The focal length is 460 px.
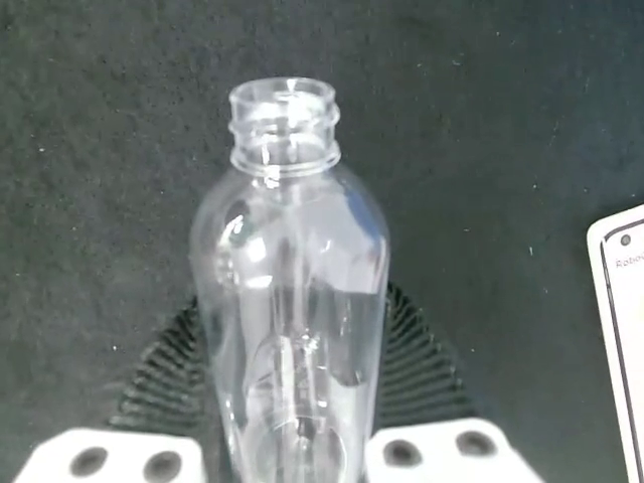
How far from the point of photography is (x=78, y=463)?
0.074 metres

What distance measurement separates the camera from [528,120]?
0.622 feet

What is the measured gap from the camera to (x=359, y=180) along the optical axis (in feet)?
0.611

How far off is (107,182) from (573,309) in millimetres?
205

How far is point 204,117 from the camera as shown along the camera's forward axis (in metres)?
0.176

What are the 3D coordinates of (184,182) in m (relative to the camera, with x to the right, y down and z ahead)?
(-0.052, -0.021, 0.180)

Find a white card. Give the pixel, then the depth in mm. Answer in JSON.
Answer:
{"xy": [620, 332], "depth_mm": 204}

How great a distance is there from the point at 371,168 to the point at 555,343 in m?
0.116

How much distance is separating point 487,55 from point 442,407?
0.491 ft

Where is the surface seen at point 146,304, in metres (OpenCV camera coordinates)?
(-0.069, 0.028, 0.186)

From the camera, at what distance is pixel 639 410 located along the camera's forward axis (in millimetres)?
210

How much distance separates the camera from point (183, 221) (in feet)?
0.597

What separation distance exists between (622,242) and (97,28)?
0.228m

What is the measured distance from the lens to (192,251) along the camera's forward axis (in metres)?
0.183

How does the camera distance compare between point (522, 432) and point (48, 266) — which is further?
point (522, 432)

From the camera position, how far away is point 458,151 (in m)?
0.189
